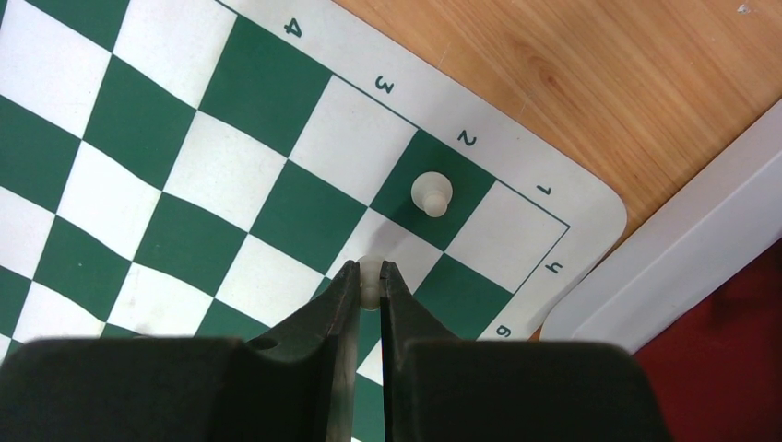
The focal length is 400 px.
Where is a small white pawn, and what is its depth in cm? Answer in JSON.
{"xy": [432, 189], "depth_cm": 14.9}
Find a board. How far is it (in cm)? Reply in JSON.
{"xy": [226, 129], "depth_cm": 15.2}
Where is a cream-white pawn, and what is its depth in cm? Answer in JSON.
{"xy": [370, 272], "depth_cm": 12.8}
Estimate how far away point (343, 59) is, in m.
0.143
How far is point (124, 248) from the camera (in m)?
0.169
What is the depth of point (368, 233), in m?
0.165
